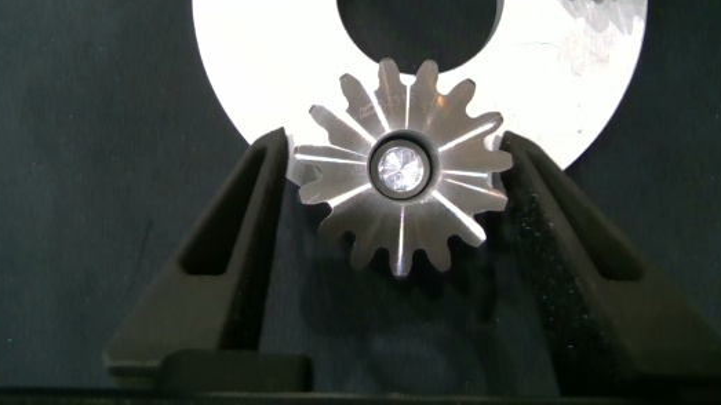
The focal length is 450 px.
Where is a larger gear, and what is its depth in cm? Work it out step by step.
Pixel: (405, 164)
Endpoints: (347, 109), (481, 243)
Size in pixels = sqrt((481 - 347)^2 + (243 - 109)^2) = 190 px
Actual size ≈ 4.2 cm
Depth = focal length * actual size / size in pixels = 450 * 4.2 / 190 = 9.9 cm
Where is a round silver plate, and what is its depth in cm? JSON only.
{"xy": [550, 69], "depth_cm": 13.7}
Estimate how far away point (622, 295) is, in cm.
7.5
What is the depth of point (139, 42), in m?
0.14
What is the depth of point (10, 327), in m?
0.14
